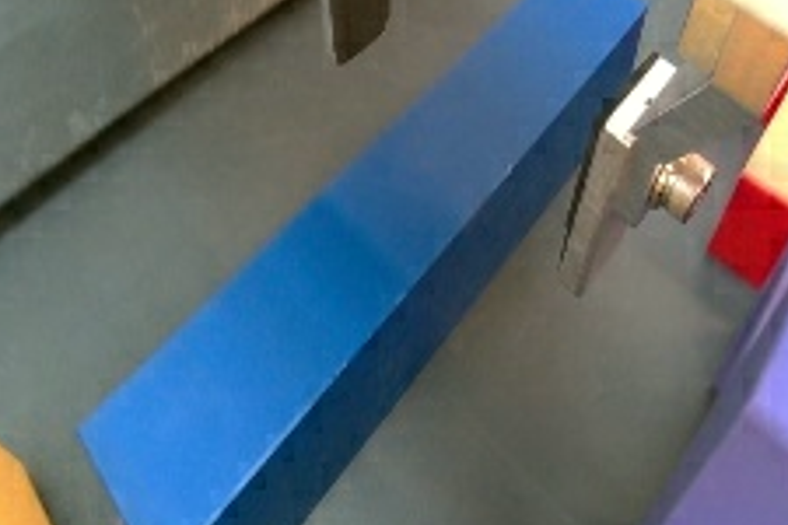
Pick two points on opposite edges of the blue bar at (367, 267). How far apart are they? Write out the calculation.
Real size ≈ 5.2 cm
Endpoints: (300, 214), (448, 332)
Size in the image = sqrt((448 - 300)^2 + (332 - 214)^2) = 189 px
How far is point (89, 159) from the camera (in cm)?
22.0
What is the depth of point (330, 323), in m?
0.137
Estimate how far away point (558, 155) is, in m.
0.187
